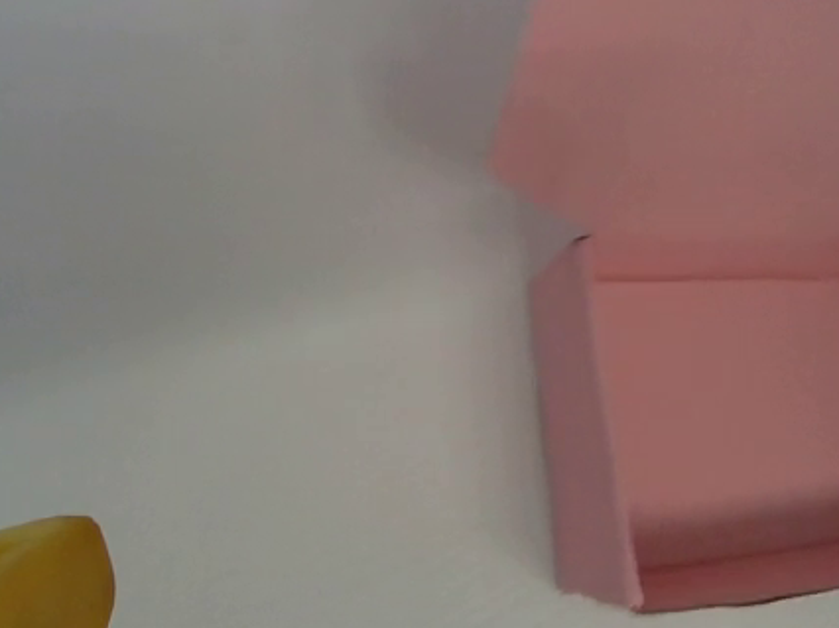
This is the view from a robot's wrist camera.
Left or right of the gripper: the box seen at x=739, y=406?
Answer:
right
remaining fingertip advance to the box seen at x=739, y=406?
Answer:
16.0 cm
